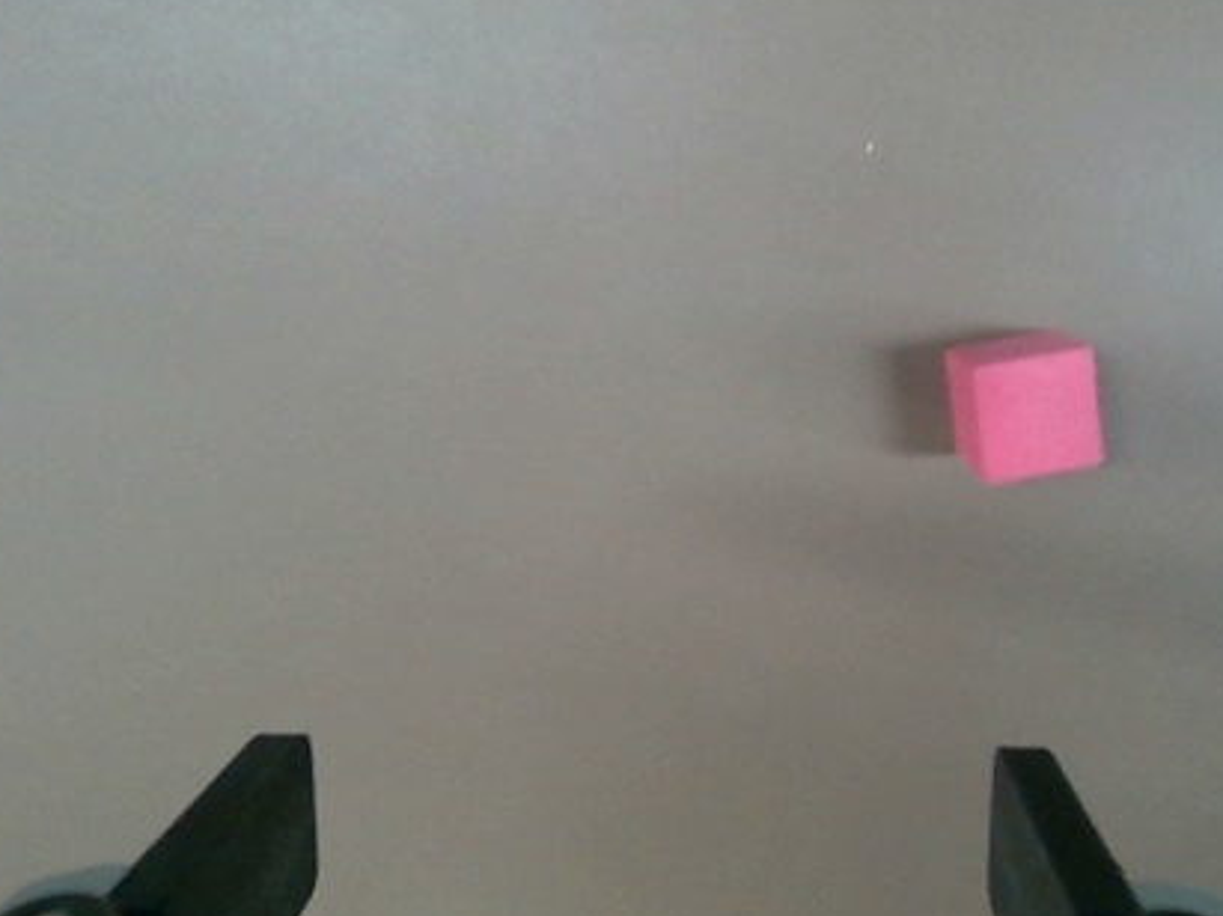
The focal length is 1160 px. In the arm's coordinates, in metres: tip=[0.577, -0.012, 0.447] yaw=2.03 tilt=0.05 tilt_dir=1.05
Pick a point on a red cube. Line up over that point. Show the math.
Red cube: pixel (1025, 408)
Spot straight below the gripper: (684, 384)
Error right in the picture ≈ 0.164 m
Error up in the picture ≈ -0.007 m
Picture right, in the arm's axes = (cos(yaw), sin(yaw)) = (cos(2.03), sin(2.03)) = (-0.443, 0.896)
Picture up, in the arm's axes = (-sin(yaw), cos(yaw)) = (-0.896, -0.443)
Move = error right × picture right + error up × picture up = 0.164 × (-0.443, 0.896) + (-0.007) × (-0.896, -0.443) = (-0.066, 0.150) m
Target = tip + move = (0.577, -0.012) + (-0.066, 0.150) = (0.511, 0.138) m
Length of the move = √((-0.066)² + 0.150²) = 0.164 m
Lined up to begin with (within 0.02 m)? 0.164 ≥ 0.02, so no
